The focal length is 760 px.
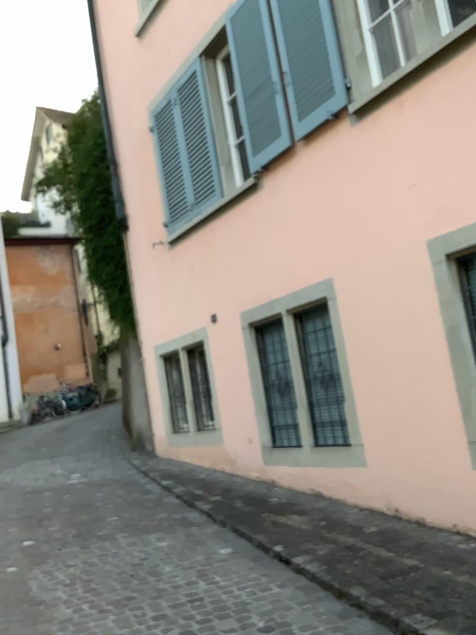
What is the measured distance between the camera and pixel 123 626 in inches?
155

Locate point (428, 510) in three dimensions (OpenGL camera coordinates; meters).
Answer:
(1.23, -1.25, -4.94)

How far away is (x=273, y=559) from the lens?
15.6ft

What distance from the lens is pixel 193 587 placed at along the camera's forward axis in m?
4.39

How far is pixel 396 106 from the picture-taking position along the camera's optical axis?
15.8 feet

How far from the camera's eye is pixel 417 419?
195 inches

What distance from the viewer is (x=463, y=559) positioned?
13.4 feet

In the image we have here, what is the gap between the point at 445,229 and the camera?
4.47 m

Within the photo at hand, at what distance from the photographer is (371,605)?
3781 mm

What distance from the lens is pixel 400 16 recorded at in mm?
4754
